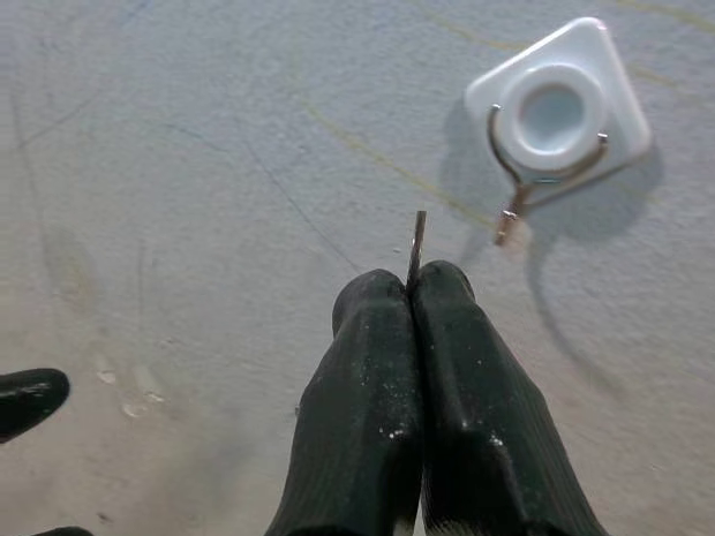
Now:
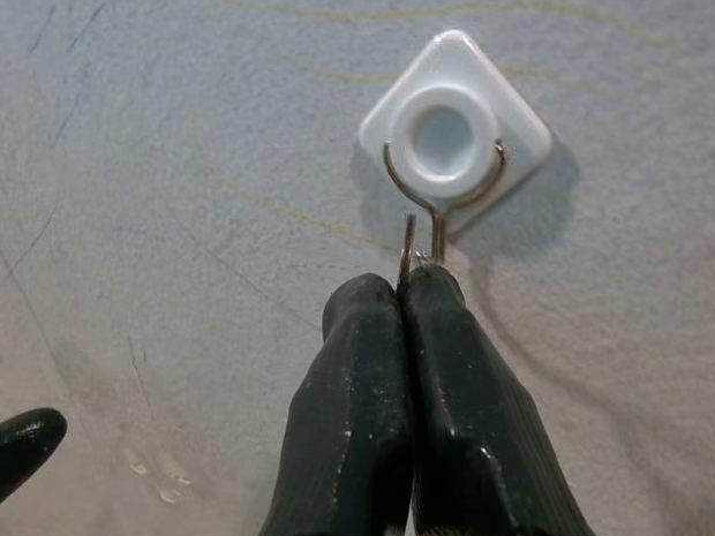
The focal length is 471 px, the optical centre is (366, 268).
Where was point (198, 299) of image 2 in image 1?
[237, 216]
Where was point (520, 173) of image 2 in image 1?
[612, 165]
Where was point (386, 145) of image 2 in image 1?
[494, 109]
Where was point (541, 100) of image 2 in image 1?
[651, 104]
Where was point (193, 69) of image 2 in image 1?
out of view
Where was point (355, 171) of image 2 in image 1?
[449, 126]
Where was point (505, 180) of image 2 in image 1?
[596, 168]
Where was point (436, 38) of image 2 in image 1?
[574, 21]
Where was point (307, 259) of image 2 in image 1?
[369, 200]
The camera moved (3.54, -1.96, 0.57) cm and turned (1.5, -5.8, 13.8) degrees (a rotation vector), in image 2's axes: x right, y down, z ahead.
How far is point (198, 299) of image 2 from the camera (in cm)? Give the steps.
In image 1: (237, 216)
Lens distortion: small
With the camera's turn undone = (237, 216) rotated by (-1.5, 5.8, -13.8) degrees = (280, 255)
Shift in x = 280 - 198 = 82 px
Pixels from centre = 280 - 366 = -86 px
Depth = (focal length * move right - pixels from centre * move ahead) / shift = (471 * 3.54 - (-86) * 0.57) / 82 = (1667.34 - (-49.02)) / 82 = 1716.36 / 82 = 20.9 cm
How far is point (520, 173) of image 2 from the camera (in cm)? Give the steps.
In image 1: (612, 165)
Lens distortion: small
With the camera's turn undone = (612, 165) rotated by (-1.5, 5.8, -13.8) degrees = (641, 108)
Shift in x = 641 - 520 = 121 px
Pixels from centre = 641 - 366 = 275 px
Depth = (focal length * move right - pixels from centre * move ahead) / shift = (471 * 3.54 - 275 * 0.57) / 121 = (1667.34 - 156.75) / 121 = 1510.59 / 121 = 12.5 cm
